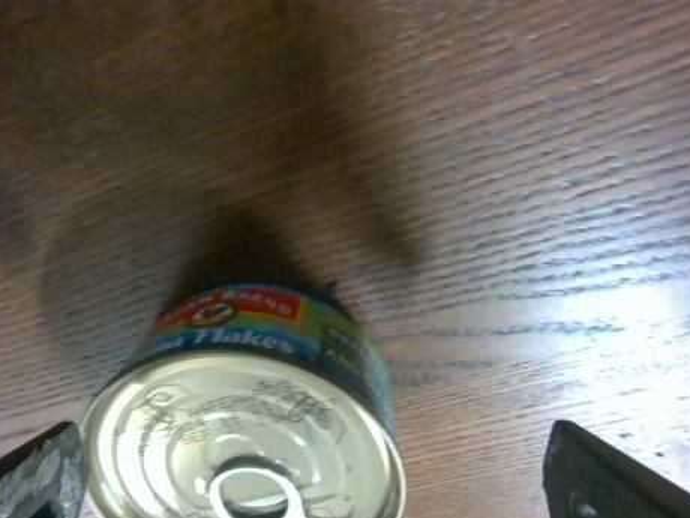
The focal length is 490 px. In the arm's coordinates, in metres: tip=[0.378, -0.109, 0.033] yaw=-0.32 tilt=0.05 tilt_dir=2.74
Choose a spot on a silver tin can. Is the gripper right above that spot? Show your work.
Silver tin can: at (255, 385)
Going straight down, the gripper lands at: (321, 417)
Offset right in the image ≈ -0.013 m
Offset up in the image ≈ 0.008 m
Image right, in the arm's axes = (cos(yaw), sin(yaw)) = (cos(-0.32), sin(-0.32)) = (0.949, -0.315)
Image up, in the arm's axes = (-sin(yaw), cos(yaw)) = (0.315, 0.949)
Move = offset right × image right + offset up × image up = -0.013 × (0.949, -0.315) + 0.008 × (0.315, 0.949) = (-0.010, 0.012) m
New position = tip + move = (0.378, -0.109) + (-0.010, 0.012) = (0.368, -0.097) m
Distance to move = √((-0.010)² + 0.012²) = 0.016 m
Lined up (within 0.02 m)? 0.016 < 0.02, so yes
